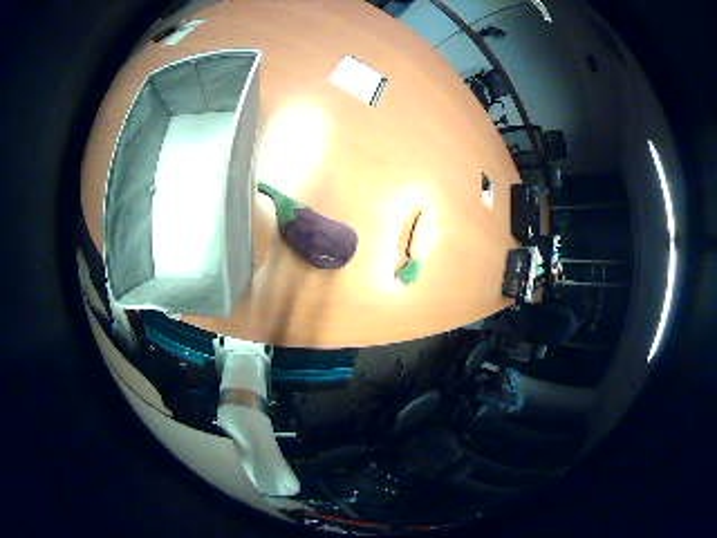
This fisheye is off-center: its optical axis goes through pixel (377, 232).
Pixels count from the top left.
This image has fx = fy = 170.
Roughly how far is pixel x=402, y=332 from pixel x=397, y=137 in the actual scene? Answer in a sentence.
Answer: The actual distance between pixel x=402, y=332 and pixel x=397, y=137 is close to 58.4 cm.
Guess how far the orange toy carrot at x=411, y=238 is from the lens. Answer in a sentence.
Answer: The orange toy carrot at x=411, y=238 is at a depth of 45.3 cm.
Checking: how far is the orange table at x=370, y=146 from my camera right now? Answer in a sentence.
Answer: In camera coordinates, the orange table at x=370, y=146 has a depth of 40.0 cm.
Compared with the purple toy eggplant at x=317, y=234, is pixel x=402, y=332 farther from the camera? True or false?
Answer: True
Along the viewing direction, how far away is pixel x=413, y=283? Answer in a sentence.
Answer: The distance between the lens and pixel x=413, y=283 is 47.6 cm.
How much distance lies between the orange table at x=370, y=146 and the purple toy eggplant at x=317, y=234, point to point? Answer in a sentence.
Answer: The straight-line distance between the orange table at x=370, y=146 and the purple toy eggplant at x=317, y=234 is 27.5 cm.
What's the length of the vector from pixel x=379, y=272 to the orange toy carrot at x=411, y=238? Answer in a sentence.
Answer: The distance separating pixel x=379, y=272 and the orange toy carrot at x=411, y=238 is roughly 12.7 cm.
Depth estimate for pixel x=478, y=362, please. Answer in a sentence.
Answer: The distance from the camera to pixel x=478, y=362 is 140.5 cm.
